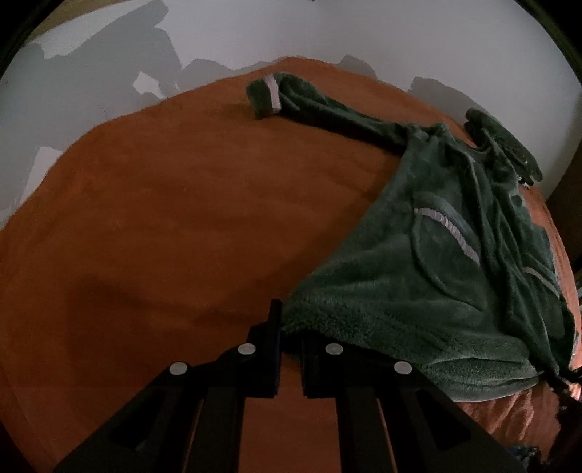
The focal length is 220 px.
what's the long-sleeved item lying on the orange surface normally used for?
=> It's normally worn on the upper body for warmth.
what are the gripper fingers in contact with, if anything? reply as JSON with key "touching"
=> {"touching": "dark green garment"}
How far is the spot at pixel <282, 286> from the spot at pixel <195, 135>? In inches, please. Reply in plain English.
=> Around 11.4 inches.
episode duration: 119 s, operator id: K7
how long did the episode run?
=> The episode ran for 119 s.
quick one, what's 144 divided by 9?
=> It's 16
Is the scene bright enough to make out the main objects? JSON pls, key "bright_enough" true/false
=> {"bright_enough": true}
